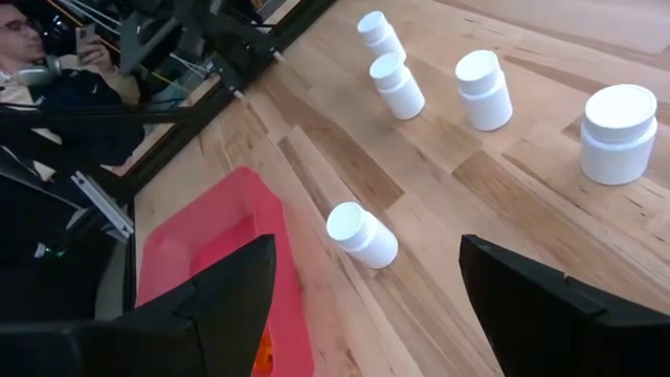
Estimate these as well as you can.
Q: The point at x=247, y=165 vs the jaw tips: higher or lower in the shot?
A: Higher.
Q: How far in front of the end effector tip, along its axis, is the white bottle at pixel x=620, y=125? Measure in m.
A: 0.114m.
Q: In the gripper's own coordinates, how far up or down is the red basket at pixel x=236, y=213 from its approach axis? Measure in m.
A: 0.136m down.
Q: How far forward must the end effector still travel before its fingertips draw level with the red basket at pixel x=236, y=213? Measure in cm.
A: 32.3cm.
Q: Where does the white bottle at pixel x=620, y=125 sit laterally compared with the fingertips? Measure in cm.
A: 16.2cm right.
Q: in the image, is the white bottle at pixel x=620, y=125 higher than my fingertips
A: Yes.
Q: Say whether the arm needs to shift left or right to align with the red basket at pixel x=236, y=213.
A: Left.
